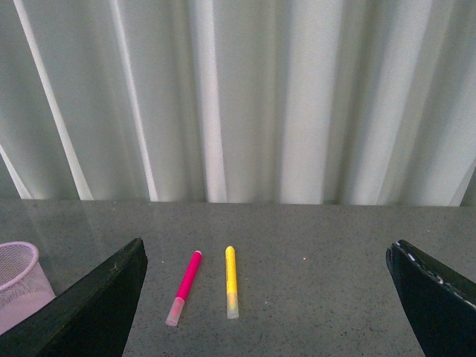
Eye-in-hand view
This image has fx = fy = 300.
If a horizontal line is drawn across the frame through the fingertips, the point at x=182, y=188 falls above it.
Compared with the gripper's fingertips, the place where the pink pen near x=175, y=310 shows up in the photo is lower.
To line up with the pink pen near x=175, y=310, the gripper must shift left.
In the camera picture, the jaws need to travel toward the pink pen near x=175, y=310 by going down.
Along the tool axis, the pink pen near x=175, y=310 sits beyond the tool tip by 7.4 inches.
